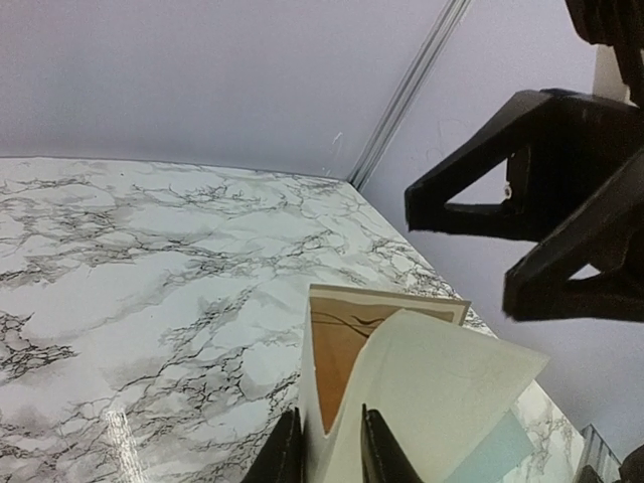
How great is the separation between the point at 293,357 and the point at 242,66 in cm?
43.8

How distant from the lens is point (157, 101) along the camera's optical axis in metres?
0.434

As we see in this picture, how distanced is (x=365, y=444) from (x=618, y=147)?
130 millimetres

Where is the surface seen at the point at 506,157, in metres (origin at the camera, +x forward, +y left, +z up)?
(0.115, -0.068, 0.035)

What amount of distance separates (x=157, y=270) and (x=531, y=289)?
331 mm

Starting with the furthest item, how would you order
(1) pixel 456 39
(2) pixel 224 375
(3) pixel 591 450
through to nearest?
(1) pixel 456 39 > (3) pixel 591 450 > (2) pixel 224 375

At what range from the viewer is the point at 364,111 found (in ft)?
2.233

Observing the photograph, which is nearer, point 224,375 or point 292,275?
point 224,375

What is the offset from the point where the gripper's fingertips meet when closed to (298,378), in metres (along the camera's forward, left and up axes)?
(0.203, 0.028, -0.066)

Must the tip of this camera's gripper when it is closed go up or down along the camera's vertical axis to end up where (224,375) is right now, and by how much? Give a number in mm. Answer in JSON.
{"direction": "down", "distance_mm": 53}

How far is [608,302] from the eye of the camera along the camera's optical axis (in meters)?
0.079

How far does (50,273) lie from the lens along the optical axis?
24.4cm

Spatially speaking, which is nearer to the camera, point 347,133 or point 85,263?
point 85,263

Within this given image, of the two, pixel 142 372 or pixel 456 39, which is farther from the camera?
pixel 456 39

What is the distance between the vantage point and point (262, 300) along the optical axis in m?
0.353

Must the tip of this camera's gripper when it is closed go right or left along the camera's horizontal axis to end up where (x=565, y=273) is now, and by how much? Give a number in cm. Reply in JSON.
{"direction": "right", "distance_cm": 5.6}

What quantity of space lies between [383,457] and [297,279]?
0.344m

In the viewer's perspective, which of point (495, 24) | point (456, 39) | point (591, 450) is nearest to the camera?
point (591, 450)

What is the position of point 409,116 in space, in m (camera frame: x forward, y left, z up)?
(0.705, -0.180, 0.294)

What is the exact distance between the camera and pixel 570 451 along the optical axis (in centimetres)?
34.7

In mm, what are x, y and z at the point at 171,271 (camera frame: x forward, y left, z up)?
(325, 161, -23)

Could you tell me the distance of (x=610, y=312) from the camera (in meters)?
0.079

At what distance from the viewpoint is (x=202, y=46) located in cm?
41.8

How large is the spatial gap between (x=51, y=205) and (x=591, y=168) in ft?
1.535

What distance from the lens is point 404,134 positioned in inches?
28.20

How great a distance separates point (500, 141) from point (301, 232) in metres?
0.396

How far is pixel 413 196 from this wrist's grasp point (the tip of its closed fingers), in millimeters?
79
